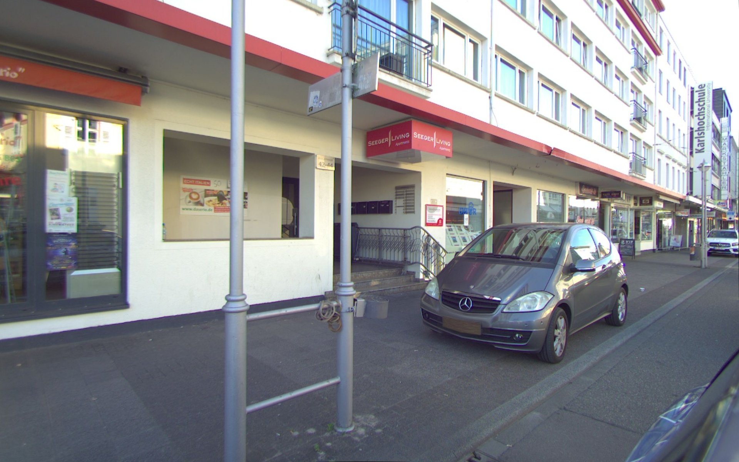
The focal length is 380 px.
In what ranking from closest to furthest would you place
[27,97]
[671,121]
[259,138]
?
[27,97] < [259,138] < [671,121]

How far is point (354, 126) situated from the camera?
2.81 m

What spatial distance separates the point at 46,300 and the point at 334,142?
4840 millimetres

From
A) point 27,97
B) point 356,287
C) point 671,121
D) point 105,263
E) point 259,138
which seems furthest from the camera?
point 671,121

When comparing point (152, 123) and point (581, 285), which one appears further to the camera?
point (152, 123)

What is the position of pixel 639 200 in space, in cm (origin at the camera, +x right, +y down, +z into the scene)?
(1563, -143, 2168)

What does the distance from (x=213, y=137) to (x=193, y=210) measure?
211 centimetres

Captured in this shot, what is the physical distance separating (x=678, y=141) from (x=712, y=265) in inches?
762

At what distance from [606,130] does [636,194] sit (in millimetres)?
4549

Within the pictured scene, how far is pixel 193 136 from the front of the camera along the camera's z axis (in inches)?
232

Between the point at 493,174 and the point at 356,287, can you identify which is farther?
the point at 493,174

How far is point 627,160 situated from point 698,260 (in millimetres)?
5767

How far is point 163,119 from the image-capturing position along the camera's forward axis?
5.27 m

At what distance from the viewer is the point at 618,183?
676 inches

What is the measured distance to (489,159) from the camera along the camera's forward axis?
1104 cm

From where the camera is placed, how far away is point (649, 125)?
939 inches

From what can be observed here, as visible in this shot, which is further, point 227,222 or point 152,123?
point 227,222

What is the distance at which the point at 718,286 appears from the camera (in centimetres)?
1036

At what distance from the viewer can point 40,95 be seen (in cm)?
440

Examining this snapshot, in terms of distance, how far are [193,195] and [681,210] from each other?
104ft

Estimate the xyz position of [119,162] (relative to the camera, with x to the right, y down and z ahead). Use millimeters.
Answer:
(-3253, -822, 5082)

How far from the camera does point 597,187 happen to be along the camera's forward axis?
1695 centimetres

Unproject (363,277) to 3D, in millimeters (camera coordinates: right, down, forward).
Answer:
(-21, 1062, 8349)
